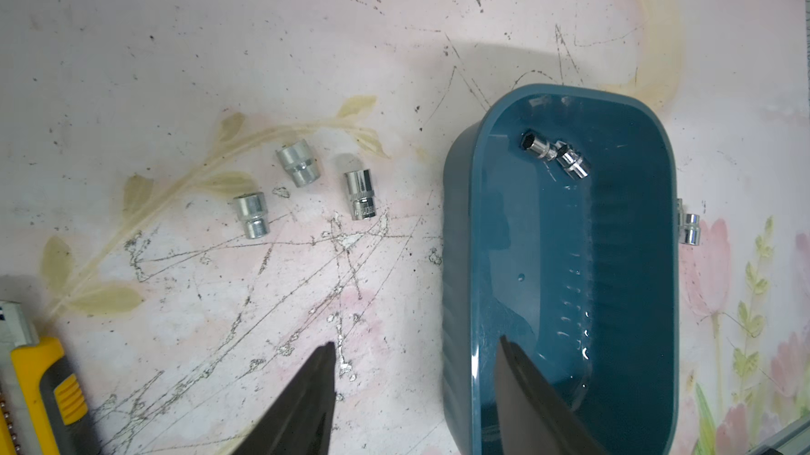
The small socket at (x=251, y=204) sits 126 millimetres from the gripper's fingertips.
